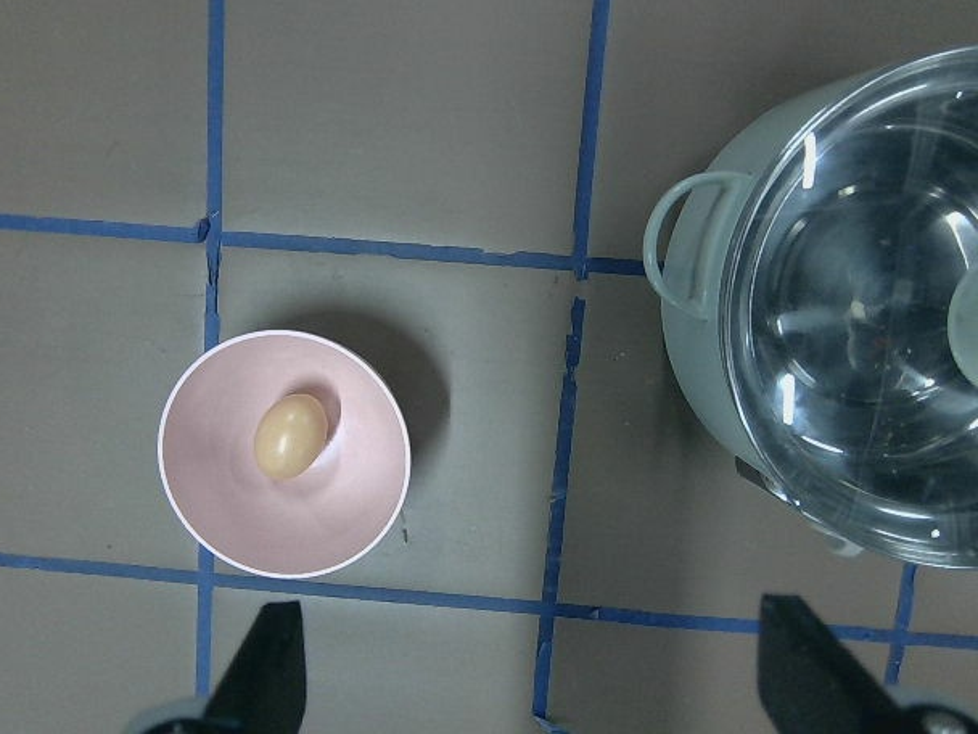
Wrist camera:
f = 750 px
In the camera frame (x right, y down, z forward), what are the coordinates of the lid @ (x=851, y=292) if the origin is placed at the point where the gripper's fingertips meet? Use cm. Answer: (21.6, -9.2, 28.3)
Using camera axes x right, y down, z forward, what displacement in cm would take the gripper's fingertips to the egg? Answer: (-12.5, 0.1, 31.3)
